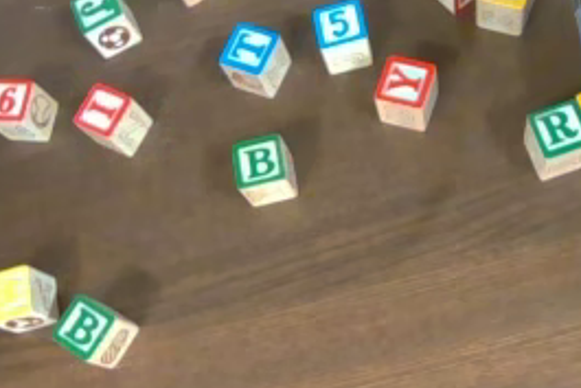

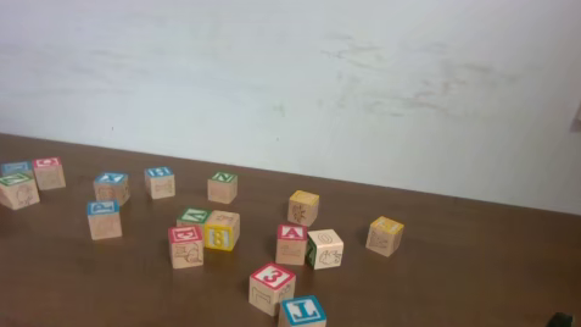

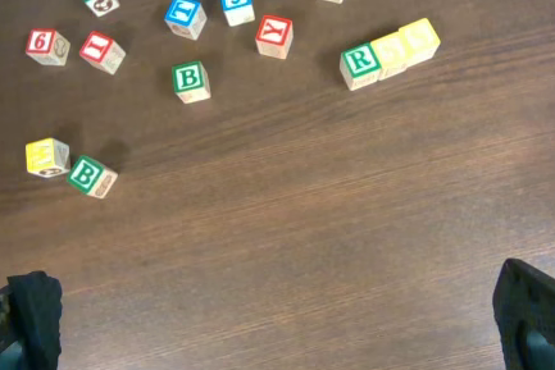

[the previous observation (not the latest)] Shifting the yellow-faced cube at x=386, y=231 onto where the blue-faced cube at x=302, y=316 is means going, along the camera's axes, 9.3 cm left, 6.3 cm down and 13.4 cm back.
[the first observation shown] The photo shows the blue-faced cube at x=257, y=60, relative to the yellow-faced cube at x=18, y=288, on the right.
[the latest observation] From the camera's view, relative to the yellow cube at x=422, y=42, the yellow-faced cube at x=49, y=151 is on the left.
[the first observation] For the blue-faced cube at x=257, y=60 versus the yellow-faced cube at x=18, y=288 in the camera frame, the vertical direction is up.
